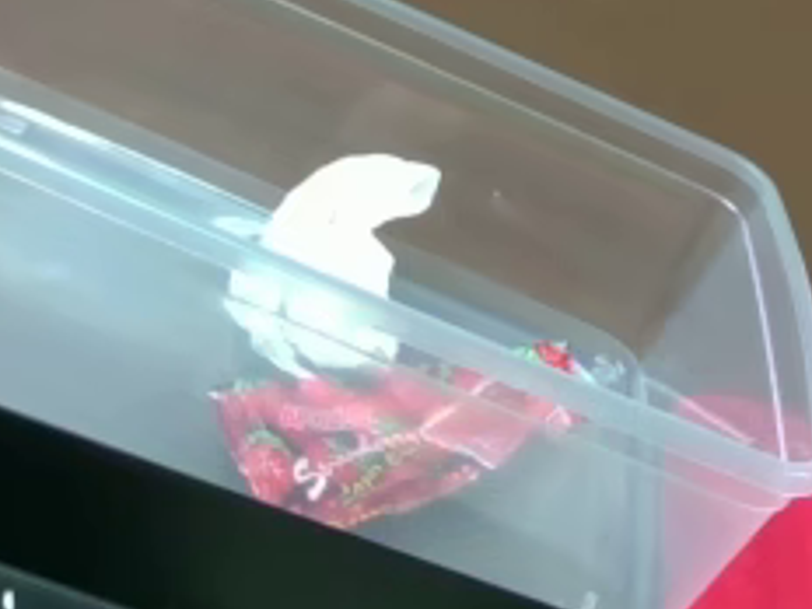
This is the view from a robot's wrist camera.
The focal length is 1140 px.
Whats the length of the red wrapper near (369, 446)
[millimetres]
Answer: roughly 74 millimetres
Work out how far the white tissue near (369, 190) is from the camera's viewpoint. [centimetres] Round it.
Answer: roughly 38 centimetres
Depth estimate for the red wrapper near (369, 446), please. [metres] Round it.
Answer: roughly 0.28 metres
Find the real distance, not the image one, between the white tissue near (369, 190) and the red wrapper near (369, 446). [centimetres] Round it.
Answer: roughly 12 centimetres
